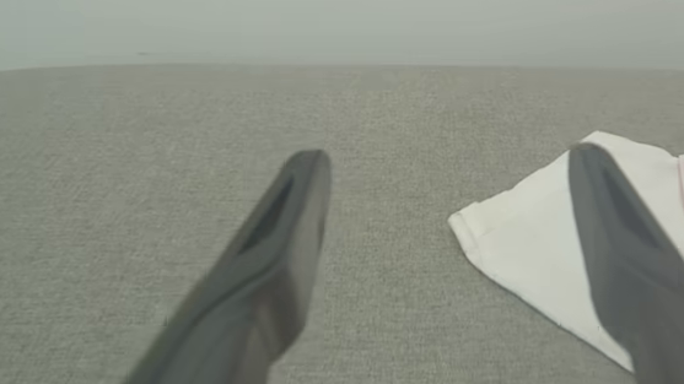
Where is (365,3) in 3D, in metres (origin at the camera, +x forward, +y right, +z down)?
(0.601, 0.021, -0.191)

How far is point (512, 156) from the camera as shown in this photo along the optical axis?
0.342m

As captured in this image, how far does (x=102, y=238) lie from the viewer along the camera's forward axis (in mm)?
319

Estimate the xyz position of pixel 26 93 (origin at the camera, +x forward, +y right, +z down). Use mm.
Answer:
(468, -217, -71)

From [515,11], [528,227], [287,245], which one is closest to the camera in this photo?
[287,245]

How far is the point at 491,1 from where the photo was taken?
1.896 ft

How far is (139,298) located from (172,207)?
0.059 metres

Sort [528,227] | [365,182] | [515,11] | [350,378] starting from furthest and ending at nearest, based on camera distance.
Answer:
[515,11] > [365,182] > [528,227] > [350,378]

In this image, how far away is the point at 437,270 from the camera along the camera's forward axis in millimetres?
275

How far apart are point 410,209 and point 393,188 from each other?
20 mm

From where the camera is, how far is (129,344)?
0.267 meters

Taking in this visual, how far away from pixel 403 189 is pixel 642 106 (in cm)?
18.9

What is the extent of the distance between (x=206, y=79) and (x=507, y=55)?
1.019ft

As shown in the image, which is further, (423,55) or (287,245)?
(423,55)

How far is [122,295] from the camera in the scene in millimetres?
288

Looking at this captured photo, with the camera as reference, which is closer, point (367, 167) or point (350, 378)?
point (350, 378)

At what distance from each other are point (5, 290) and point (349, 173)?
161 mm

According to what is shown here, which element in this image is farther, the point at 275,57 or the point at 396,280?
the point at 275,57

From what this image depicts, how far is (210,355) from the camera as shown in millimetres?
73

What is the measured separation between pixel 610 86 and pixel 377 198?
215 mm

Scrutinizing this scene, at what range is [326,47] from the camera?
637 millimetres

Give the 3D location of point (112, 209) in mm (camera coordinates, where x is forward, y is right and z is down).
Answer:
(337, -113, 7)

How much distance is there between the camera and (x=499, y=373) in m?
0.231
